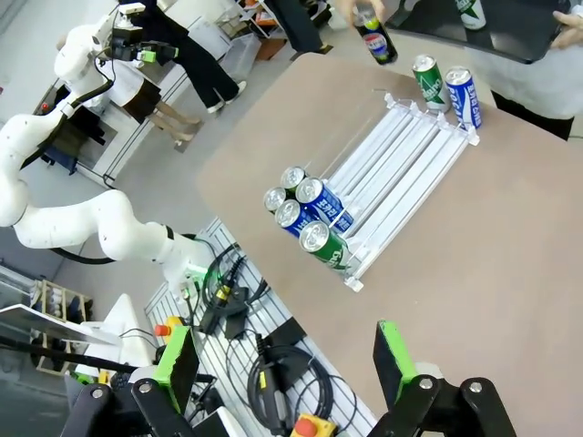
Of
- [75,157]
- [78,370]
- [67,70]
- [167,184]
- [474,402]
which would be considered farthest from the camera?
[75,157]

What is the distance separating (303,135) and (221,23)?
3750 mm

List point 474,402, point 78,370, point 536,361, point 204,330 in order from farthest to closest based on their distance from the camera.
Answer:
point 78,370, point 204,330, point 536,361, point 474,402

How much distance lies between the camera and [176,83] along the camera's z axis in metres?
4.12

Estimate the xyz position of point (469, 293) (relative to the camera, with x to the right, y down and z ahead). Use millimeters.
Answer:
(282, 107, 470)

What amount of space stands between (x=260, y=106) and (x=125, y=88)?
93.52 inches

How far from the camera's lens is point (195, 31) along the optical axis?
3.56 m

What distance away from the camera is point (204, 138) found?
9.935 feet

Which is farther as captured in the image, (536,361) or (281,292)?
(281,292)

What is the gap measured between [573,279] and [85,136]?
189.55 inches

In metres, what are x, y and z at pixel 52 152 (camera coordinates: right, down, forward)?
(-3.053, -0.938, 3.396)

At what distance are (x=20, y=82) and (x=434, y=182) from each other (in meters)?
4.63

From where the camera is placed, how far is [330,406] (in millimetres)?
655

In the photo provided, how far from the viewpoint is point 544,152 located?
0.47 m

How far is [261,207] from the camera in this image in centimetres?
82.4

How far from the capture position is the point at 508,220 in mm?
474

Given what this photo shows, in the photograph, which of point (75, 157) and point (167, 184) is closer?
point (167, 184)

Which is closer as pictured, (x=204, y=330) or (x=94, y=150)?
(x=204, y=330)

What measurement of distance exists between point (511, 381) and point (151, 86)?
3.48m

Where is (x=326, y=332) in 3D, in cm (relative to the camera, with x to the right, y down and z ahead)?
(6.4, 19.5, 58.6)

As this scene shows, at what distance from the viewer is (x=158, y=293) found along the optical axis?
1.17m

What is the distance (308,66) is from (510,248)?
821 millimetres

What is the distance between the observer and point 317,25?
274.0 centimetres
